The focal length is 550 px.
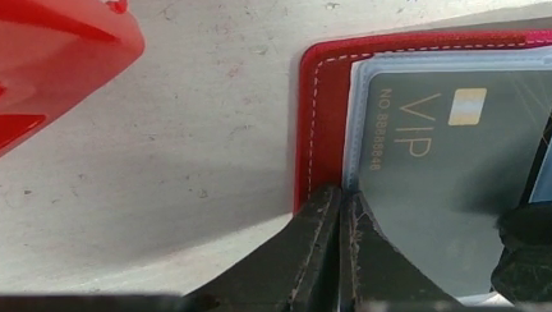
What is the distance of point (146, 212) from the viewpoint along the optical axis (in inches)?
5.34

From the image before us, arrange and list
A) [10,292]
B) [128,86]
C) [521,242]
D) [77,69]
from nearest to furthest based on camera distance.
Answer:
[77,69], [128,86], [10,292], [521,242]

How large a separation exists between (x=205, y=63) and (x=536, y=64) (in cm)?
8.5

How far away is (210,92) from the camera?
0.398ft

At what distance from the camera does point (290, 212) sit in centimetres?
15.3

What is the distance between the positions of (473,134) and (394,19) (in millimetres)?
42

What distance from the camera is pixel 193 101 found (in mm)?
122

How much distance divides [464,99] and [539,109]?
0.084ft

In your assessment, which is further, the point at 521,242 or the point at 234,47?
the point at 521,242

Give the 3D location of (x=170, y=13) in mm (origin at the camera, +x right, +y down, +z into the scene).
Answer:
(-20, -27, 108)

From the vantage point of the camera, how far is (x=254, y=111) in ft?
0.422

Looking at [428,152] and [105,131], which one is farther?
[428,152]

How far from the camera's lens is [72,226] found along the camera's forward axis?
0.131m

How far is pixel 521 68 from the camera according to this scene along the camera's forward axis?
13.6 centimetres

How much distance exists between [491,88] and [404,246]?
0.181 ft

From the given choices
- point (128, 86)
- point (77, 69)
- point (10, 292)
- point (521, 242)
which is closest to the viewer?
point (77, 69)

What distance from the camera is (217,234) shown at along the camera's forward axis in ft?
0.487

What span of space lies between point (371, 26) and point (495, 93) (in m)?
0.041

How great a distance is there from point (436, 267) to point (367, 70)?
79mm

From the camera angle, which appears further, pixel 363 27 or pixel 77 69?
pixel 363 27

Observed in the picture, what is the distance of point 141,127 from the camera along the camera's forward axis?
121 mm

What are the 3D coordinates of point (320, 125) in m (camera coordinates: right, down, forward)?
(0.011, -0.007, 0.135)

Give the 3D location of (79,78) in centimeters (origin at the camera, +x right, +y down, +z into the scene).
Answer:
(-2.3, -0.9, 6.9)
